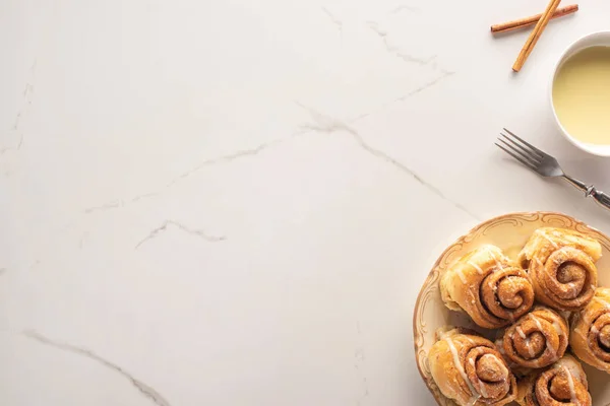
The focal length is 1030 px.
The segment joining the fork tine at <526, 143> and the point at <502, 86> has a length of 5.5cm.
The segment joining the cinnamon roll at <487, 287> and the point at <450, 215> has a length of 9.3cm.
The segment joining the point at <516, 180> and the point at <64, 88> has a length of 41.2cm.
The camera is separated from the fork tine at <526, 143> by 87.9cm.
